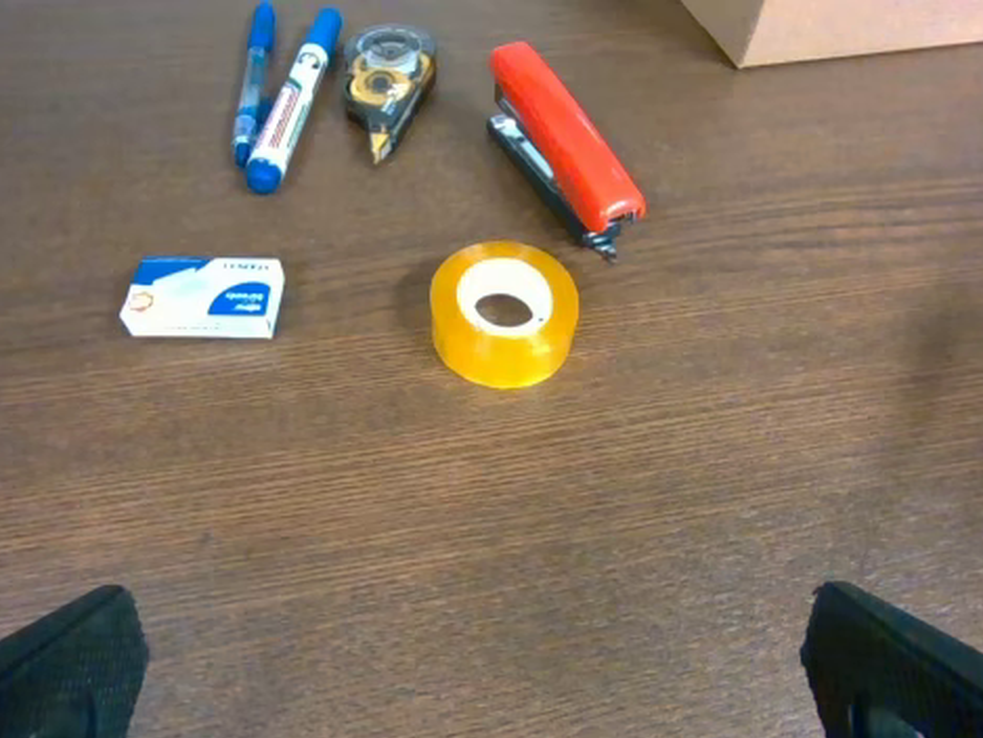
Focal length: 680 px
end effector lateral offset to the marker at pixel (265,168) (centimeters; count left as positive)	9
measured depth of the roll at pixel (497,355) (centimeters)	24
forward gripper travel left to the marker at pixel (265,168) (centimeters)	23
